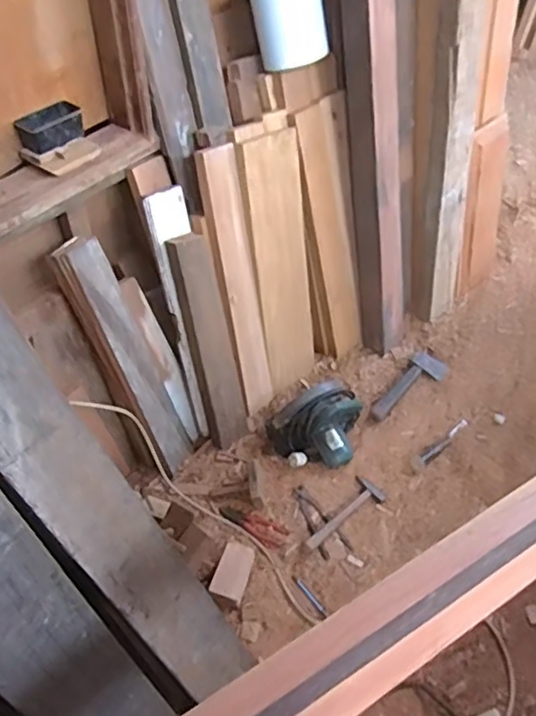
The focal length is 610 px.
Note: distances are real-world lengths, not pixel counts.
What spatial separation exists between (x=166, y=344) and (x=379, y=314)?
2.311 feet

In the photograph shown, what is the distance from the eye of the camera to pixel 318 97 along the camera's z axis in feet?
5.463

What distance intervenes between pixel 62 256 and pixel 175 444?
0.622 metres

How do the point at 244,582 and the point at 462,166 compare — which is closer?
the point at 244,582

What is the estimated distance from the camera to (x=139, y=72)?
1.389 metres

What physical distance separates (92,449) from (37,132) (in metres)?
0.767

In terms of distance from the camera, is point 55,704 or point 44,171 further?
point 44,171

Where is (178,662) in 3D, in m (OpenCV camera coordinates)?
(-0.175, 0.588, 1.166)

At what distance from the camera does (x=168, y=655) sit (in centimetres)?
115.1

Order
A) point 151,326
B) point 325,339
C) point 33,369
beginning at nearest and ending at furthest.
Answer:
point 33,369 < point 151,326 < point 325,339

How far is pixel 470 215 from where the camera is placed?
6.490 feet

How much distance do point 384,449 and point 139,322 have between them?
772 millimetres

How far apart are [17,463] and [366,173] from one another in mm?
1292

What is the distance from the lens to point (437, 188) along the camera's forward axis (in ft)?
5.998

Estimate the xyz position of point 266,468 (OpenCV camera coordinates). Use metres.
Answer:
(-0.007, 0.306, 1.699)

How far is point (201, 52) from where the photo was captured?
1.488 m

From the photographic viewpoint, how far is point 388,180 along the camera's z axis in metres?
1.754

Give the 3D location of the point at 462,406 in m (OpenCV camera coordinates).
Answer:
(0.577, 0.144, 1.880)

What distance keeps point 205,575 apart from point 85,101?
118.7 centimetres

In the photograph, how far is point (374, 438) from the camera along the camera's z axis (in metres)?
1.773

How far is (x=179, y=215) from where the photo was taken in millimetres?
1574

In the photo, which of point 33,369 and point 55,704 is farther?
point 33,369

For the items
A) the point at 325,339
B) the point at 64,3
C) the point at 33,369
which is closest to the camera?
the point at 33,369
